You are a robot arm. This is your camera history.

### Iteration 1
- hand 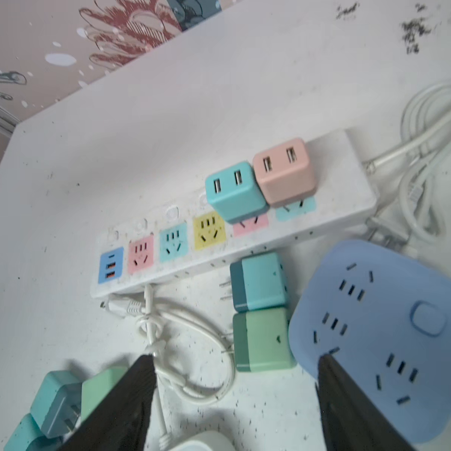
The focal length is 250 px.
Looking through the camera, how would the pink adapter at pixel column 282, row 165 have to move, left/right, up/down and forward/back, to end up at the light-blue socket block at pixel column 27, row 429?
left by 24.4 cm, down by 23.5 cm, forward by 7.2 cm

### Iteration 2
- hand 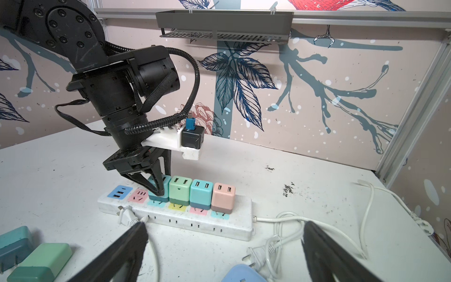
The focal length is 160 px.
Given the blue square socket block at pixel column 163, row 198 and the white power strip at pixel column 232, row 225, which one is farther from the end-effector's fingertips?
the blue square socket block
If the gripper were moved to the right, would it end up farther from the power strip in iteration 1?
yes
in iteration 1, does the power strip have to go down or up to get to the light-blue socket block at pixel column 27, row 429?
down
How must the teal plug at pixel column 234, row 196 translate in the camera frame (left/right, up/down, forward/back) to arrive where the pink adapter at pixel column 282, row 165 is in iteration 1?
right by 3.4 cm, up by 2.0 cm, back by 1.5 cm
